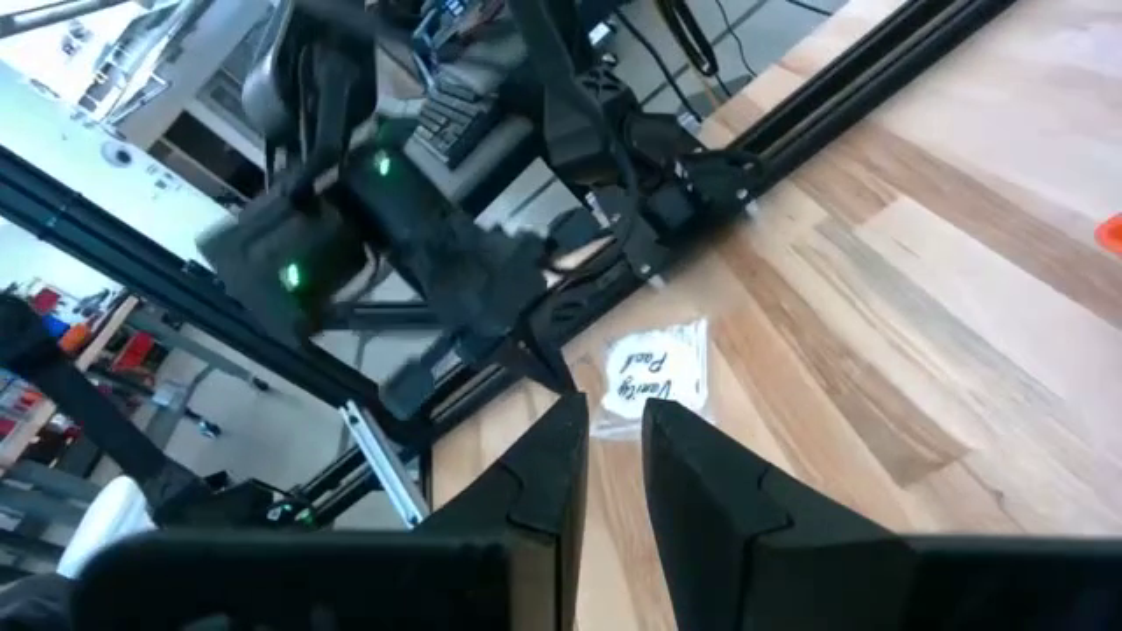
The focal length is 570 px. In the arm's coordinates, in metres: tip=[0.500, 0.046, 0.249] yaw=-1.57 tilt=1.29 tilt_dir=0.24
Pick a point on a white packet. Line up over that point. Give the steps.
White packet: at (656, 374)
Spot straight below the gripper: below the picture
Offset right in the picture ≈ -0.114 m
Offset up in the picture ≈ 0.250 m
Picture right, in the arm's axes = (cos(yaw), sin(yaw)) = (cos(-1.57), sin(-1.57)) = (0.001, -1.000)
Picture up, in the arm's axes = (-sin(yaw), cos(yaw)) = (1.000, 0.001)
Move = offset right · picture right + offset up · picture up = -0.114 · (0.001, -1.000) + 0.250 · (1.000, 0.001) = (0.250, 0.114) m
New position = tip + move = (0.500, 0.046) + (0.250, 0.114) = (0.750, 0.160) m
Distance to move = √(0.250² + 0.114²) = 0.275 m
Lined up already (within 0.02 m)? 0.275 ≥ 0.02, so no
